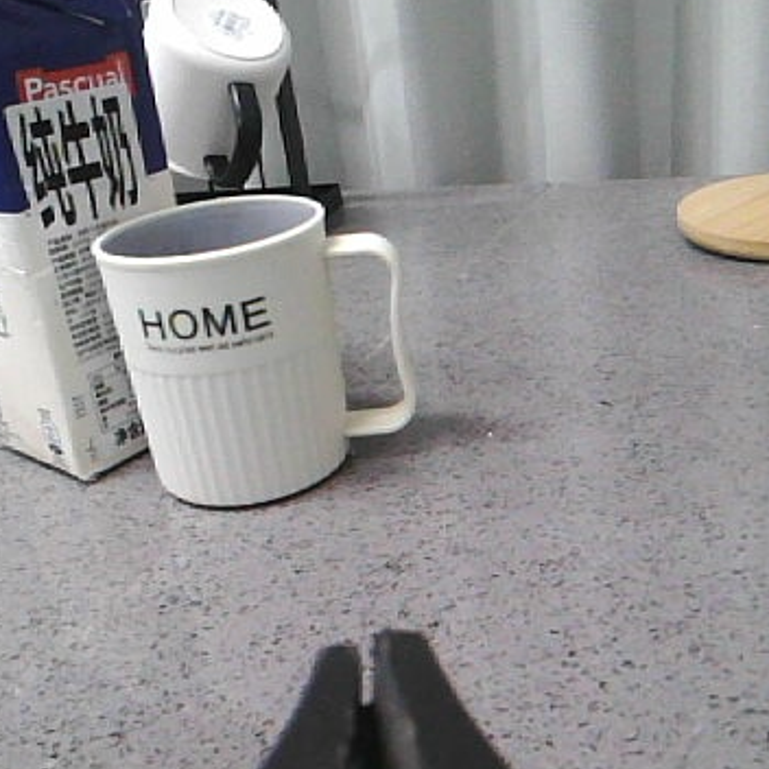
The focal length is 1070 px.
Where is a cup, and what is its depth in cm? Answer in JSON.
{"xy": [217, 285], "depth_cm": 34.8}
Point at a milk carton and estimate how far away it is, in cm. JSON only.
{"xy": [7, 29], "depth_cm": 36.0}
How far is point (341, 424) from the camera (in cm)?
40.4
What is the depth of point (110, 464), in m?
0.431
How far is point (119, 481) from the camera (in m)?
0.426
